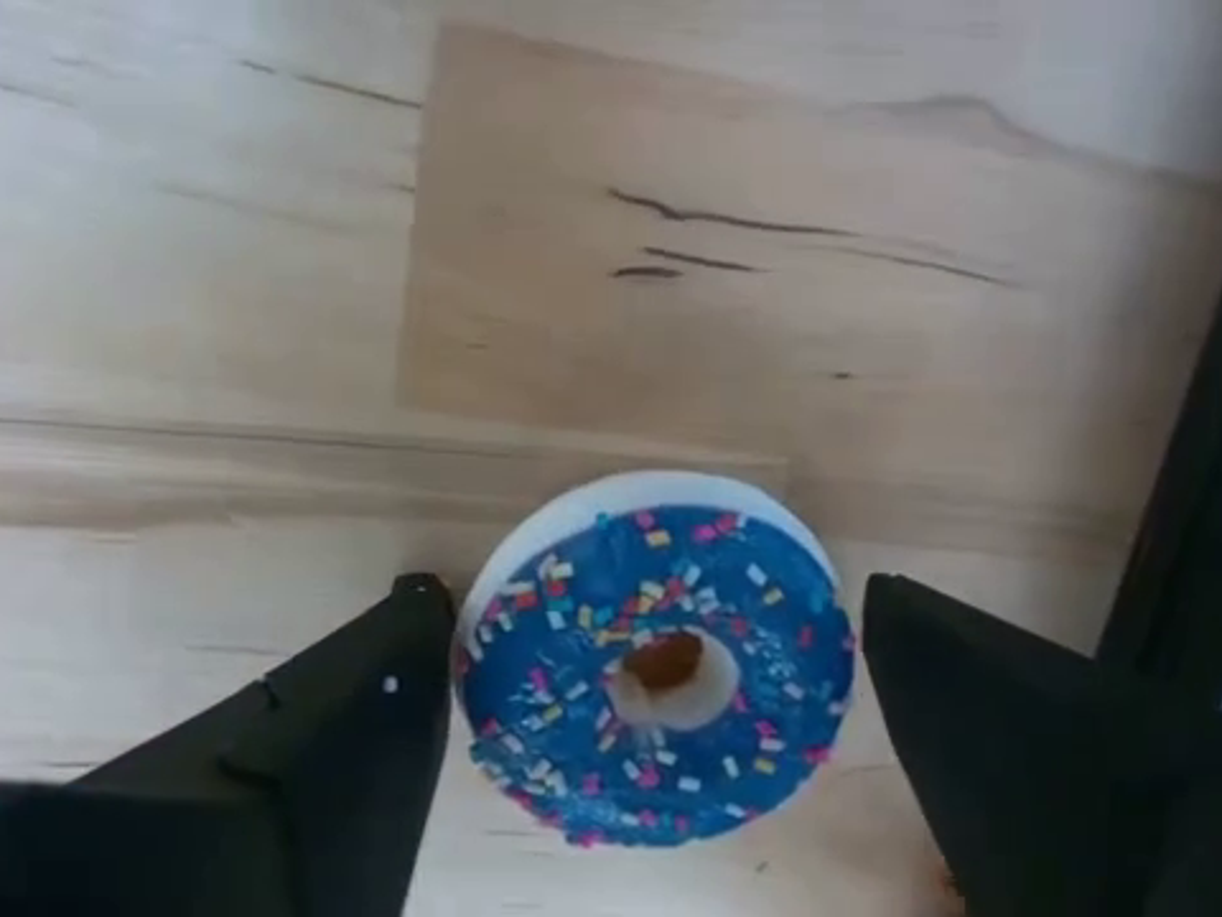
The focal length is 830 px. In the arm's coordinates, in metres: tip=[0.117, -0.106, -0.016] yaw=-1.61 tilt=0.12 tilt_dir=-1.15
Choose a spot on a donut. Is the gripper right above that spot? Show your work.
Donut: pixel (604, 661)
Spot straight below the gripper: (661, 604)
Error right in the image ≈ -0.009 m
Error up in the image ≈ 0.001 m
Image right, in the arm's axes = (cos(yaw), sin(yaw)) = (cos(-1.61), sin(-1.61)) = (-0.039, -0.999)
Image up, in the arm's axes = (-sin(yaw), cos(yaw)) = (0.999, -0.039)
Move = error right * image right + error up * image up = -0.009 * (-0.039, -0.999) + 0.001 * (0.999, -0.039) = (0.001, 0.009) m
Goal = tip + move = (0.117, -0.106) + (0.001, 0.009) = (0.118, -0.097) m
Length of the move = sqrt(0.001^2 + 0.009^2) = 0.009 m
Lined up (within 0.02 m)? 0.009 < 0.02, so yes
